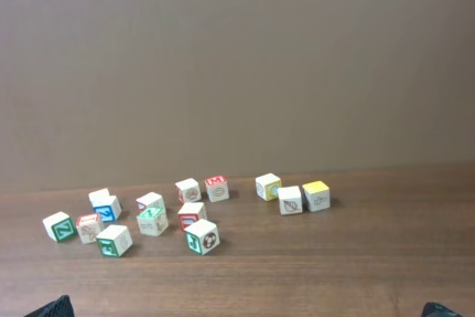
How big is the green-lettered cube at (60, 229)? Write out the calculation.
True size ≈ 3.9 cm
Endpoints: (54, 215), (65, 239)
Apparent size = √((65 − 54)² + (239 − 215)²) = 26 px
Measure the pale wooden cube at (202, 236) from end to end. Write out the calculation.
True size ≈ 4.4 cm
Endpoints: (188, 246), (217, 227)
Apparent size = √((217 − 188)² + (246 − 227)²) = 35 px
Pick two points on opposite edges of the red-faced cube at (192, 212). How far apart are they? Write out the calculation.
True size ≈ 3.8 cm
Endpoints: (179, 219), (204, 207)
Apparent size = √((204 − 179)² + (219 − 207)²) = 28 px
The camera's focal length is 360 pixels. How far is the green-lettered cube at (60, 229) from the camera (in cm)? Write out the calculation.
Depth = focal length × true size ÷ apparent size = 360 × 3.9 ÷ 26 = 54.0 cm
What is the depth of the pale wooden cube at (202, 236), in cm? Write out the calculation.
Depth = focal length × true size ÷ apparent size = 360 × 4.4 ÷ 35 = 45.3 cm
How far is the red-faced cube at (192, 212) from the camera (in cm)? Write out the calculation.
Depth = focal length × true size ÷ apparent size = 360 × 3.8 ÷ 28 = 48.9 cm
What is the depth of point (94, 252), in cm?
48.6
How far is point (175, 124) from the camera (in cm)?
62.4
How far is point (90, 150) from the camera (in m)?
0.670
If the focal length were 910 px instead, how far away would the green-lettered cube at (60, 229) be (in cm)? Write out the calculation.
Depth = focal length × true size ÷ apparent size = 910 × 3.9 ÷ 26 = 136.5 cm
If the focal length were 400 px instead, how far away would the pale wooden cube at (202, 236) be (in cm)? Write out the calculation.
Depth = focal length × true size ÷ apparent size = 400 × 4.4 ÷ 35 = 50.3 cm
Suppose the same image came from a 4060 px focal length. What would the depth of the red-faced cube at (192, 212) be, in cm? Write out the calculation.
Depth = focal length × true size ÷ apparent size = 4060 × 3.8 ÷ 28 = 551.0 cm
